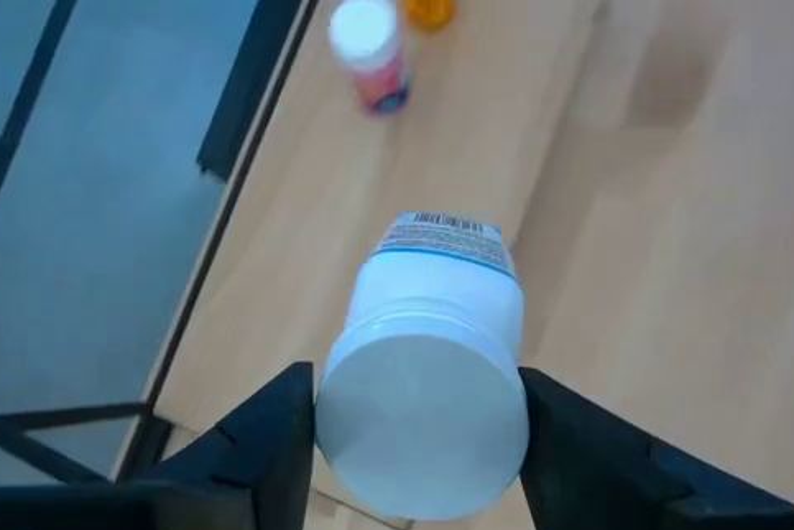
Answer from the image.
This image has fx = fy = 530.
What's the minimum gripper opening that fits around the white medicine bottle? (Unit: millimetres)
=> roughly 34 millimeters
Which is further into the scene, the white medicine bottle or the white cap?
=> the white cap
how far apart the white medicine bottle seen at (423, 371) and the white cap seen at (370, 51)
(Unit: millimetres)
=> roughly 270 millimeters
